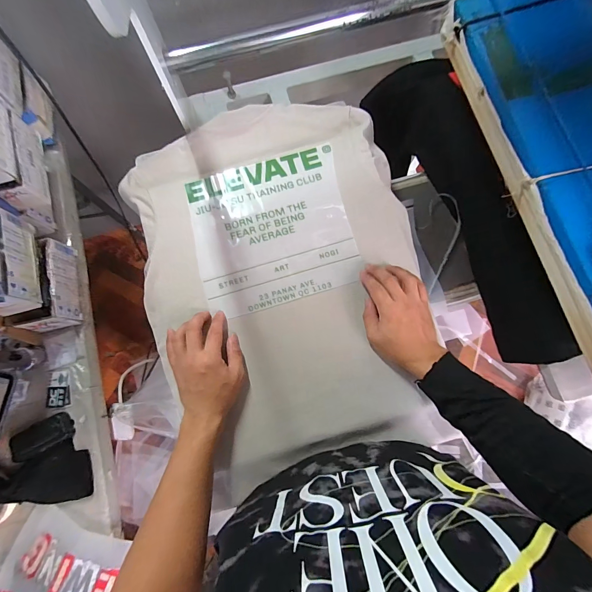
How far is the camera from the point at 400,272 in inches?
18.40

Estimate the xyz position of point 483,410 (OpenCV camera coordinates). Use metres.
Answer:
(0.215, 0.131, 0.362)

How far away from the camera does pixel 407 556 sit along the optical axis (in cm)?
21.3

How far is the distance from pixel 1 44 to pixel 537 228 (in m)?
0.974

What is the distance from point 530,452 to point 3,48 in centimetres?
105.1

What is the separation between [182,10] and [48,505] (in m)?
1.000

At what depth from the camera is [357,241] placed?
505mm

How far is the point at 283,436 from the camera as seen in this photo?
0.444m

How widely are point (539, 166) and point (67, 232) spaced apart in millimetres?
839

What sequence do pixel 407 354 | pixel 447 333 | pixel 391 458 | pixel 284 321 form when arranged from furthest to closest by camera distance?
pixel 447 333 → pixel 284 321 → pixel 407 354 → pixel 391 458

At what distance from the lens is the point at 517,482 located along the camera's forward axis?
1.093ft

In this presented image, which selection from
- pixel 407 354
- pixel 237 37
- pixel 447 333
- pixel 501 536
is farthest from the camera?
pixel 447 333

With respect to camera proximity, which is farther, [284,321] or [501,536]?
[284,321]

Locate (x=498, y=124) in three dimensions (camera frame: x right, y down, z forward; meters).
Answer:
(0.278, -0.235, 0.434)

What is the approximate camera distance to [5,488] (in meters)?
0.526

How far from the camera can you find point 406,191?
0.612 m

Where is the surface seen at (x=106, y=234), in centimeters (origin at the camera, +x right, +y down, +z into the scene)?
(-85.3, -27.4, 139.2)

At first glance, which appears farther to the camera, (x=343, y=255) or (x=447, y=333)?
(x=447, y=333)

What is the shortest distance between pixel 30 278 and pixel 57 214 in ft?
0.687

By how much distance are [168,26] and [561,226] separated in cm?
80.1

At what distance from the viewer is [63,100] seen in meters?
0.688

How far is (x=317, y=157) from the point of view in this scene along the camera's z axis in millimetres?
538

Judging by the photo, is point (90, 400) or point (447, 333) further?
point (447, 333)
